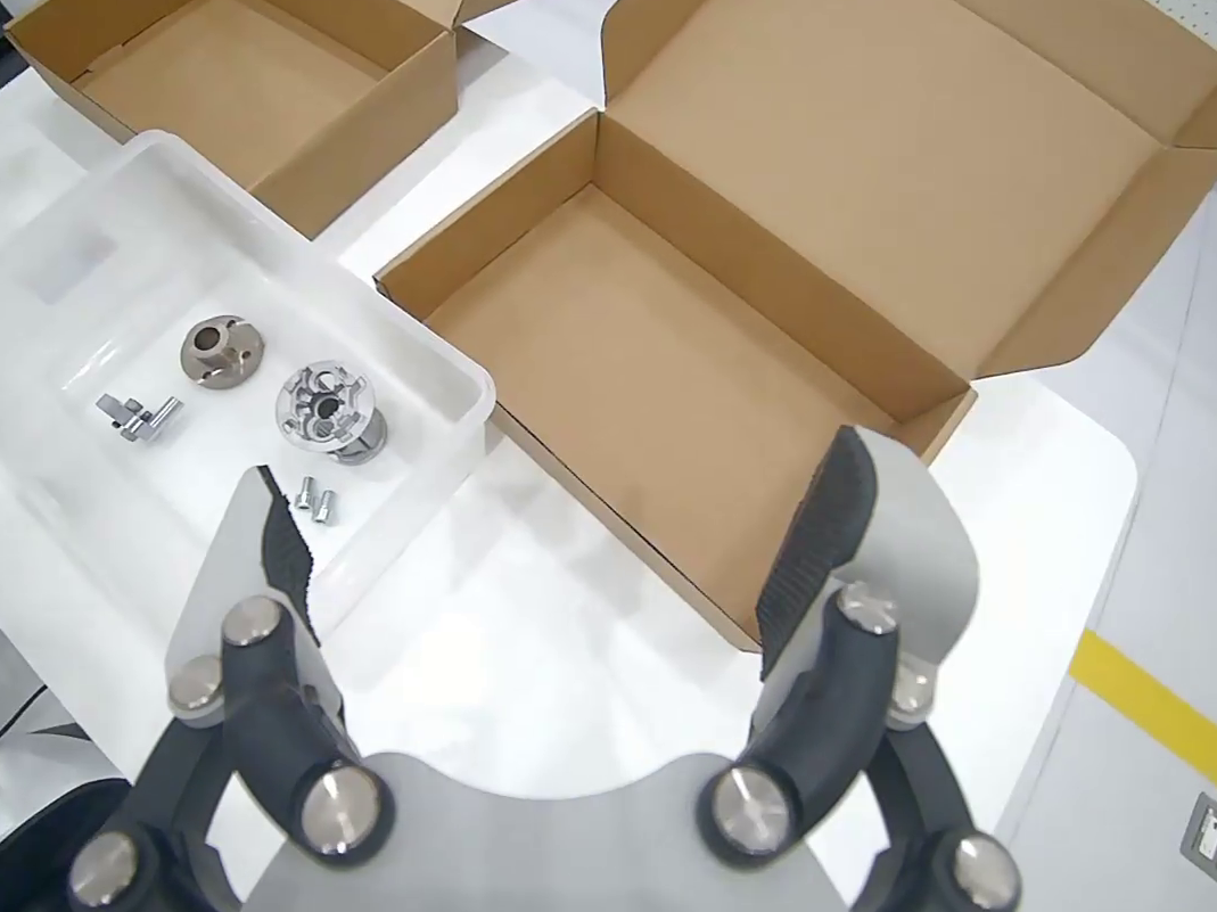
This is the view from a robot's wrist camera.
the hub grasp width: 54 millimeters
